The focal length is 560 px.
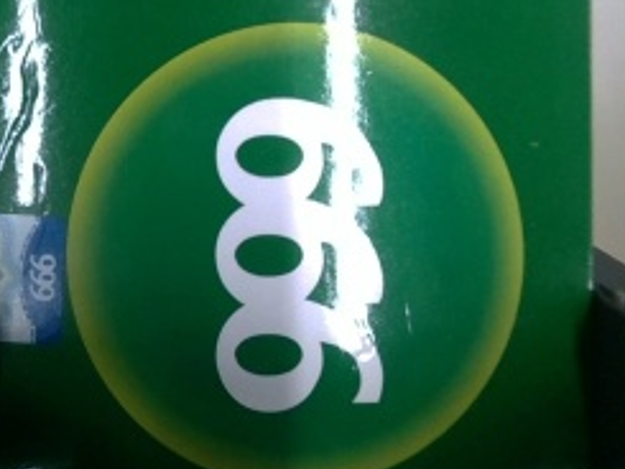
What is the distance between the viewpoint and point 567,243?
68 mm

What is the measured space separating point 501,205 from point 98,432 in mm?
51

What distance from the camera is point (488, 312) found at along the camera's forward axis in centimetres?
6.5

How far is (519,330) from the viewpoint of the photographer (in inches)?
2.64

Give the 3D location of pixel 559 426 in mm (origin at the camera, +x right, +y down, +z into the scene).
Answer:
(28, 22, 69)

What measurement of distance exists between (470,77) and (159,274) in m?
0.040

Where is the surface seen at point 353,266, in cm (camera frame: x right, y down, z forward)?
(0.4, 0.3, 6.0)

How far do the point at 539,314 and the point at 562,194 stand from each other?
0.014m

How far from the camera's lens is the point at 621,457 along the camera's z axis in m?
0.070

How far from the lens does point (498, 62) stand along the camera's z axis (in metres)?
0.064

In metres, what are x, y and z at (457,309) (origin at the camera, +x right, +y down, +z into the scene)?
(0.015, 0.008, 0.064)

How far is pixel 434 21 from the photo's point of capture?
2.45 inches

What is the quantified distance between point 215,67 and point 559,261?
44mm

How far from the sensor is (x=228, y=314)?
5.8 cm

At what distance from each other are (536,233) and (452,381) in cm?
1.9

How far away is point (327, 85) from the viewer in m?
0.059

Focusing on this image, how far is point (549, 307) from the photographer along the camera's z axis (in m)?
0.068

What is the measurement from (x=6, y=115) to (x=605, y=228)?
0.725ft
